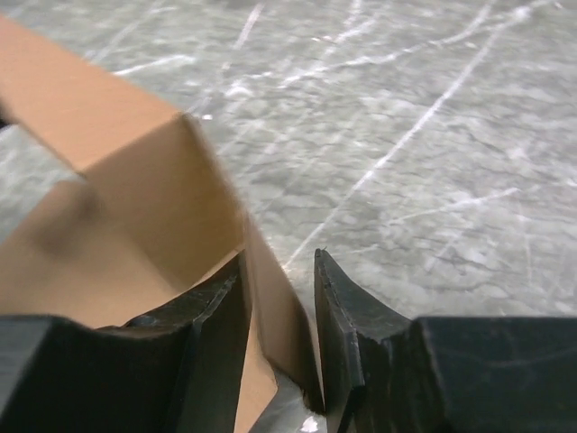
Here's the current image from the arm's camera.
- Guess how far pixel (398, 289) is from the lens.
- 23.3 cm
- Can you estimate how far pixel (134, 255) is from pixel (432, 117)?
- 24.5 cm
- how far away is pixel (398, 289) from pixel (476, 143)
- 12.6 cm
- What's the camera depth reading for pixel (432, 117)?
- 27.5 cm
